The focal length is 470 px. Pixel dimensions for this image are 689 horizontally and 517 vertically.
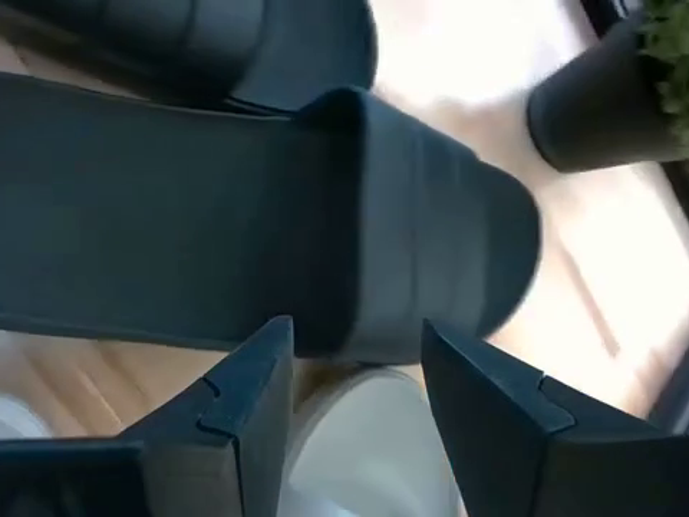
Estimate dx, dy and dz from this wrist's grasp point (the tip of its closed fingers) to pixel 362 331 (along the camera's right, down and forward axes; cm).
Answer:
(0.1, 0.8, 6.2)

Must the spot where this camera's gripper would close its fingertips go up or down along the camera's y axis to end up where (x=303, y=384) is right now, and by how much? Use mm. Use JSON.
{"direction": "down", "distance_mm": 37}

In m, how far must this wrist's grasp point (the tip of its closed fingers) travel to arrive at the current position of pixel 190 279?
0.09

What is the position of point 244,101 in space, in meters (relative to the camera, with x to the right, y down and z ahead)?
(-0.041, -0.065, 0.191)

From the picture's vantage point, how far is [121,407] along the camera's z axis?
16.7 centimetres

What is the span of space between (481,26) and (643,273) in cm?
20.9

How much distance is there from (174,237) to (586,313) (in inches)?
10.39

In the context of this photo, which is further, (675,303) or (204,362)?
(675,303)

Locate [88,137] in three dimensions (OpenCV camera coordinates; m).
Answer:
(-0.091, -0.043, 0.162)

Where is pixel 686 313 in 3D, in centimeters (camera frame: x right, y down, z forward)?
(25.9, 4.2, 36.2)

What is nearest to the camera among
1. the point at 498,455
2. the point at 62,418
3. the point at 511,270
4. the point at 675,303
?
the point at 498,455

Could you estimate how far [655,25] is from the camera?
0.685 feet

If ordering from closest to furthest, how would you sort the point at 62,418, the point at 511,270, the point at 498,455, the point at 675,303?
the point at 498,455, the point at 62,418, the point at 511,270, the point at 675,303

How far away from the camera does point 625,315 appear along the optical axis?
1.074 ft

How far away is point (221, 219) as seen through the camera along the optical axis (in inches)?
7.01

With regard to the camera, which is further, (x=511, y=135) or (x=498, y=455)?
(x=511, y=135)

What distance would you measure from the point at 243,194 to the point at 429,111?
135 mm

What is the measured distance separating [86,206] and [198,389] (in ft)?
0.40

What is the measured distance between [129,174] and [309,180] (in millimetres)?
68

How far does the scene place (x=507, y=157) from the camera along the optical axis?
294 millimetres

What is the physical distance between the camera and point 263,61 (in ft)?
0.66

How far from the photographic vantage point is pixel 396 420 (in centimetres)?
21.6

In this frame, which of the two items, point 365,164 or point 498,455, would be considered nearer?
point 498,455

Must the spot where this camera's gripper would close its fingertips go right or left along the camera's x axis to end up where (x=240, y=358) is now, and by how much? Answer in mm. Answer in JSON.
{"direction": "left", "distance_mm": 24}

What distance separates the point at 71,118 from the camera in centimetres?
16.0

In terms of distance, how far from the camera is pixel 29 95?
0.15 meters

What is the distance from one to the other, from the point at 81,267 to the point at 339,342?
0.09 metres
